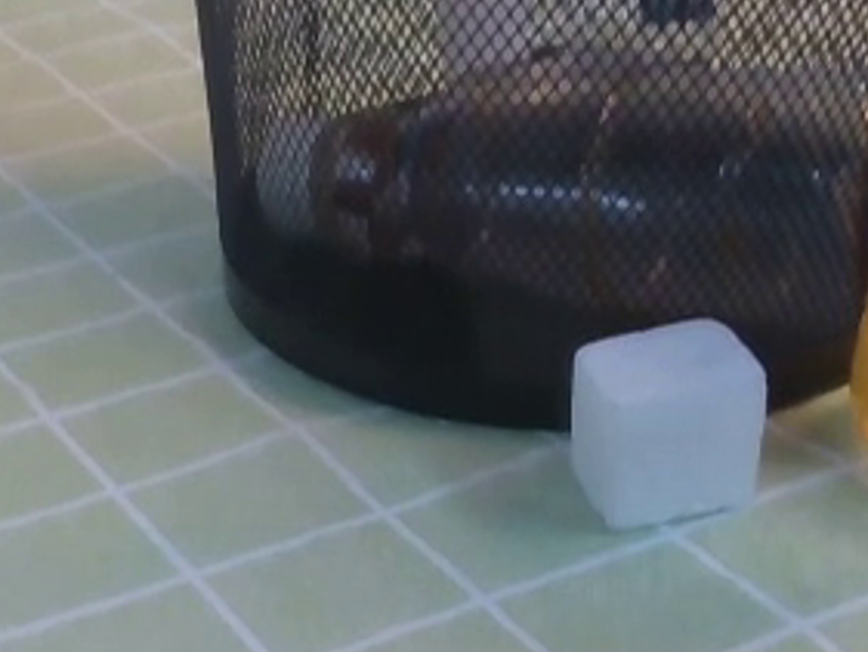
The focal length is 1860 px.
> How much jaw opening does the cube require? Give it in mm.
39 millimetres
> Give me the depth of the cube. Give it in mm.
379 millimetres
